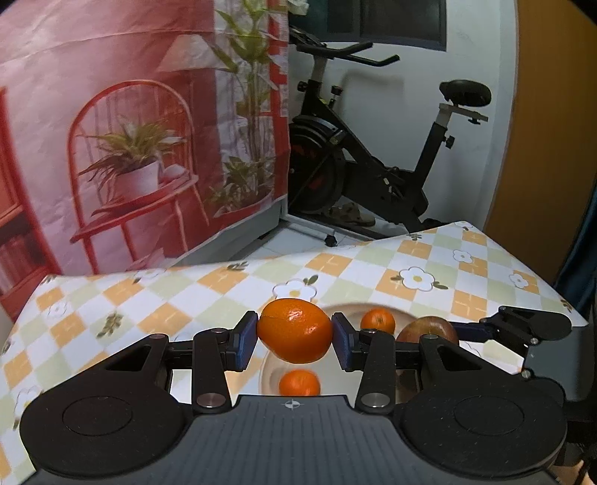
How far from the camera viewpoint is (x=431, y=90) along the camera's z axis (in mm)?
1027

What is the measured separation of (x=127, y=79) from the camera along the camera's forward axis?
52.7cm

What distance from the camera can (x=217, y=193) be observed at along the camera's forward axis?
3.181 ft

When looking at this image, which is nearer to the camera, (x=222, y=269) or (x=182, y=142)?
(x=222, y=269)

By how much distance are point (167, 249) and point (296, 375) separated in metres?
0.758

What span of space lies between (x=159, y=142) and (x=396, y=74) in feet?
3.634

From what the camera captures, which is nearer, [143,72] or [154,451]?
[154,451]

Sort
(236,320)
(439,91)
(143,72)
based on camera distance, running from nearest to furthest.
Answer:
1. (236,320)
2. (143,72)
3. (439,91)

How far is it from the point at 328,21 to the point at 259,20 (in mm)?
789

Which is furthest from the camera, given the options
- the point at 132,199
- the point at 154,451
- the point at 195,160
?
the point at 195,160

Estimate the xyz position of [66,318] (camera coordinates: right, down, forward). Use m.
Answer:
(-0.336, 0.099, 0.304)

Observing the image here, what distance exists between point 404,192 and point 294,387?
106.7cm

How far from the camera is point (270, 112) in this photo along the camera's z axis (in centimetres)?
103.9

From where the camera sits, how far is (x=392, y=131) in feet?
4.085

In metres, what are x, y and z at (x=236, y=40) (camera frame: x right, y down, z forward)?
(-0.196, -0.732, 0.752)

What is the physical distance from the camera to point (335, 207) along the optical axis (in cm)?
145.6

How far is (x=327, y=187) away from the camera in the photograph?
131.2cm

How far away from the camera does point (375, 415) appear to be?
0.183ft

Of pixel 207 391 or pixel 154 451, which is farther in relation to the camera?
pixel 207 391

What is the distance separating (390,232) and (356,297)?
1122 millimetres

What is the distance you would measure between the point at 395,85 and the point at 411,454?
145.1cm

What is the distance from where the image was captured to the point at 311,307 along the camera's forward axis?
0.145 metres

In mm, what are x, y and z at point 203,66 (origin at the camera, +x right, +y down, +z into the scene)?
(-281, -582, 705)
